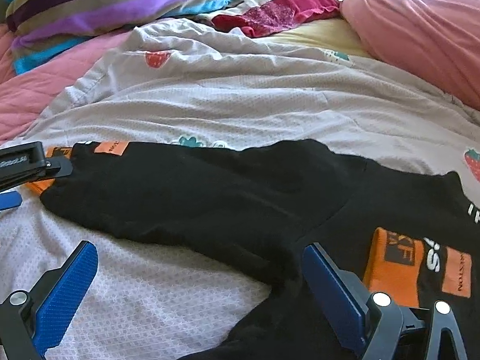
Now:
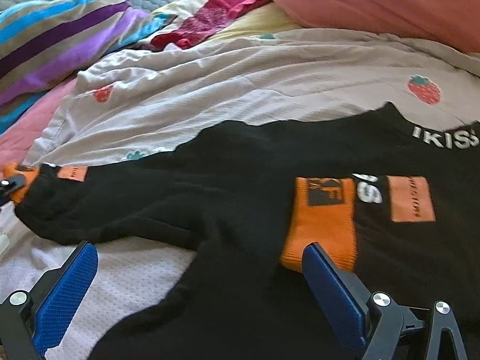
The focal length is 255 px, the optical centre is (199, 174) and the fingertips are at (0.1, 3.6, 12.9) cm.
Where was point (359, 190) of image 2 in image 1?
[427, 256]
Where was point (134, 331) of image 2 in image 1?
out of view
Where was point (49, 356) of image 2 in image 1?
out of view
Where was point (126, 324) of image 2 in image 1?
out of view
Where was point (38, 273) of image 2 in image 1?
[50, 258]
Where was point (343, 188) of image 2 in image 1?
[415, 250]
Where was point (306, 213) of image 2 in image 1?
[382, 267]
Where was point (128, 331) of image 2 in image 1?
out of view
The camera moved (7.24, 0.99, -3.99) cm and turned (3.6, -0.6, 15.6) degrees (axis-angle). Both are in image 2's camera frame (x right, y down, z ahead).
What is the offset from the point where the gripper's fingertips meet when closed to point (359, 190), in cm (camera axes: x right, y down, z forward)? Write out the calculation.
Match in image 1: (427, 256)
Lens distortion: too large to triangulate
Depth ~ 17.2 cm
Right of the camera ~ 12.6 cm
Down from the camera ~ 1.2 cm
Offset = (right, down, depth) - fingertips = (12.6, 1.2, 17.2) - (0.1, 3.6, 12.9) = (12.5, -2.4, 4.3) cm
Between the fingers? no
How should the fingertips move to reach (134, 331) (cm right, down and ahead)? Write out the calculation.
Match in image 1: out of view, so can't triangulate
Depth ~ 14.1 cm
Right of the camera ~ -4.3 cm
Down from the camera ~ 10.4 cm
Offset = (right, down, depth) - fingertips = (-4.3, 10.4, 14.1) - (0.1, 3.6, 12.9) = (-4.4, 6.8, 1.2) cm
Between the fingers? no
